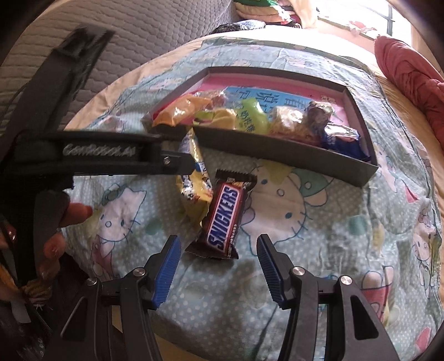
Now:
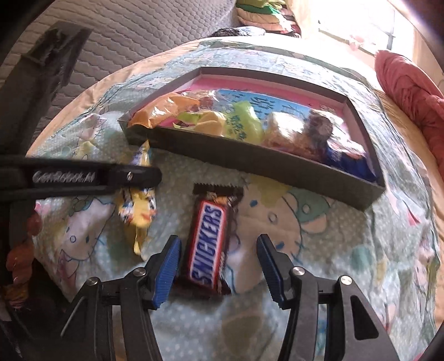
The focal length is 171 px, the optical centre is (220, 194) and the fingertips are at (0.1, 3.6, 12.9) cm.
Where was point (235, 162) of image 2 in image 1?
[247, 150]
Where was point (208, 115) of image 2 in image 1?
[221, 112]
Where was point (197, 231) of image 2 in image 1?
[216, 206]
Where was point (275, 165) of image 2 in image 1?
[280, 151]
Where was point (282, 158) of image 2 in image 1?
[286, 145]
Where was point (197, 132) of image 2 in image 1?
[214, 127]
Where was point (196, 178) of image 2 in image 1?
[216, 163]
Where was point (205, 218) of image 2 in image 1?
[223, 196]
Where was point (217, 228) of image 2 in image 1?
[233, 204]
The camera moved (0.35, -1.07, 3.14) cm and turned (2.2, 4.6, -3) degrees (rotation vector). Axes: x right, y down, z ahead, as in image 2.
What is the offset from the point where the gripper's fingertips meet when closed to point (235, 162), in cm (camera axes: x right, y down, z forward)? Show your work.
In image 1: (247, 150)
Lens distortion: small
With the camera's turn undone = (247, 150) rotated by (-2.2, -4.6, 3) degrees = (235, 158)
Disparity in y = 158 - 162 = -4 px, too small to triangulate
Depth by eye ≈ 15.0 cm
Right of the camera = (x - centre x) * depth / focal length = (235 - 220) * 15.0 / 171 = 1.3 cm
Down from the camera = (y - centre y) * depth / focal length = (162 - 194) * 15.0 / 171 = -2.8 cm
From the fingertips = (right, down, depth) - fingertips = (1.3, -2.8, 15.0) - (0.1, 3.6, 12.9) = (1.2, -6.4, 2.1) cm
Is that point where the fingertips would close? no
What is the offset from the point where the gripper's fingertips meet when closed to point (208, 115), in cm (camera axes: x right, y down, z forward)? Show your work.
In image 1: (221, 112)
Lens distortion: small
With the camera's turn undone = (221, 112) rotated by (-2.2, -4.6, 3) degrees = (211, 120)
Disparity in y = 120 - 115 = 5 px, too small to triangulate
Depth by eye ≈ 15.5 cm
Right of the camera ≈ -1.2 cm
Down from the camera ≈ -7.8 cm
From the fingertips = (right, down, depth) - fingertips = (-1.2, -7.8, 15.5) - (0.1, 3.6, 12.9) = (-1.3, -11.4, 2.6) cm
Is that point where the fingertips would close? no
